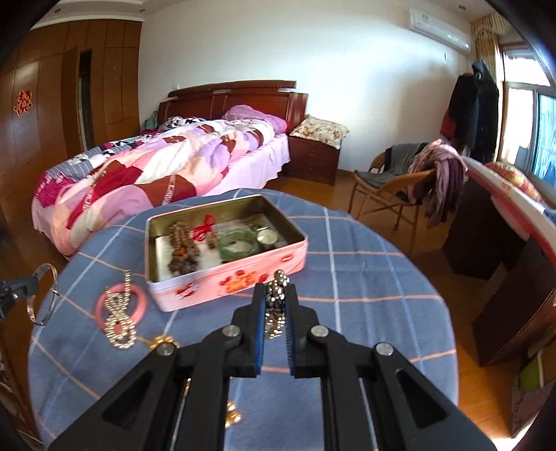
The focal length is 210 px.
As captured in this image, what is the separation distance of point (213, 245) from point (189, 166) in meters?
0.63

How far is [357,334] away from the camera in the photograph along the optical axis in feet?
0.66

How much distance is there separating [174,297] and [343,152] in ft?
8.18

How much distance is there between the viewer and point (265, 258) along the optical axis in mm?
244

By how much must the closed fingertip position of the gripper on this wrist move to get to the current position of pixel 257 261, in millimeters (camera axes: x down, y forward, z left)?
(-9, 111, 17)

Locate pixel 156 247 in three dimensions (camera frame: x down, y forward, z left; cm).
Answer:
(1.7, 30.1, 18.2)

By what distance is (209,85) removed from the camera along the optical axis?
212.6 cm

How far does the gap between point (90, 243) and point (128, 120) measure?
3.60 metres

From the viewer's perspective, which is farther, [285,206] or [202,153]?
[202,153]

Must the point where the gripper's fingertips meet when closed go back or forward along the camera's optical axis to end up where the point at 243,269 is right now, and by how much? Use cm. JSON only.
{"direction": "forward", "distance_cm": 10.8}

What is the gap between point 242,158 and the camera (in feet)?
4.14

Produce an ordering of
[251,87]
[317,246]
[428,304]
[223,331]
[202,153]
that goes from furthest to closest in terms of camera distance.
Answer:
[251,87] > [202,153] > [317,246] > [428,304] > [223,331]

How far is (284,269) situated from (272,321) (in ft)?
0.52

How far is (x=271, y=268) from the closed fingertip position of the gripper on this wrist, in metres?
0.13

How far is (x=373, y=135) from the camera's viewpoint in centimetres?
202.1

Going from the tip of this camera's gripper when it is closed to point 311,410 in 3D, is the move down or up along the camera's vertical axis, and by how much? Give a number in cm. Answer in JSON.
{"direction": "down", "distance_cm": 11.4}

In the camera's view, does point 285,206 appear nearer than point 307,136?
Yes

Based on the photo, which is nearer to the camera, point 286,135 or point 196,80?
point 286,135

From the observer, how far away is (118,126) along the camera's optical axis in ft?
7.83

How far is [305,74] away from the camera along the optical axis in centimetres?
186.3

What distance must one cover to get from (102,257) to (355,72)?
2.61 m

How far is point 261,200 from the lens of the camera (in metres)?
0.37

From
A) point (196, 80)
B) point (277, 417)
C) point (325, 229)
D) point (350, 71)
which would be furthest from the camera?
point (196, 80)

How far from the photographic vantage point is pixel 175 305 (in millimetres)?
218

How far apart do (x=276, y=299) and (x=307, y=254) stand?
20.7 cm

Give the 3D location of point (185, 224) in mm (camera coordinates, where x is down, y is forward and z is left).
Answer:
(-19, 320, 137)

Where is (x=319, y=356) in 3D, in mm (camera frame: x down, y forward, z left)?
(44, 68, -18)
